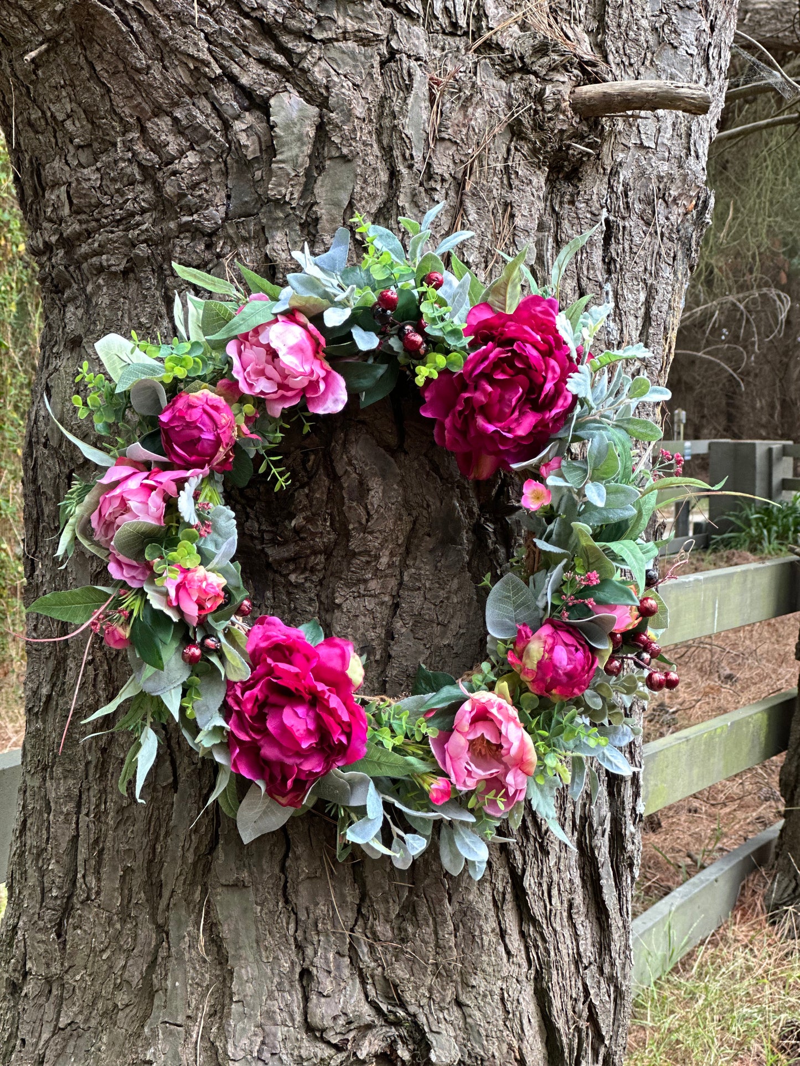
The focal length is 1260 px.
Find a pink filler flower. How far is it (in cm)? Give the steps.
Position in the image: (488, 752)
Edges: (467, 700), (510, 809)
Size in the image = √((510 − 467)² + (809 − 700)²) = 117 px
Real size ≈ 9.6 cm
Distance = focal length × real size ÷ size in the image = 1260 × 9.6 ÷ 117 = 103.4 cm
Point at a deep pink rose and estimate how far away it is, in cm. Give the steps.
Position in the image: (293, 712)
Edges: (291, 806), (298, 629)
Size in the image = √((298 − 291)² + (806 − 629)²) = 177 px
Real size ≈ 14.0 cm
Distance = focal length × real size ÷ size in the image = 1260 × 14.0 ÷ 177 = 99.7 cm
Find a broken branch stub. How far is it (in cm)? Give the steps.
Position in the image: (639, 97)
Edges: (569, 99), (711, 96)
Size in the image = √((711 − 569)² + (99 − 96)²) = 142 px
Real size ≈ 11.8 cm
Distance = focal length × real size ÷ size in the image = 1260 × 11.8 ÷ 142 = 104.7 cm
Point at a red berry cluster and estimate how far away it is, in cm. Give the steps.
Position in the image: (643, 653)
Edges: (639, 600), (652, 691)
Size in the image = √((652 − 639)² + (691 − 600)²) = 92 px
Real size ≈ 7.9 cm
Distance = focal length × real size ÷ size in the image = 1260 × 7.9 ÷ 92 = 108.2 cm
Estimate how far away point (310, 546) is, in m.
1.11
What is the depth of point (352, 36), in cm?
106.2
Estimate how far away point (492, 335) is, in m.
1.02
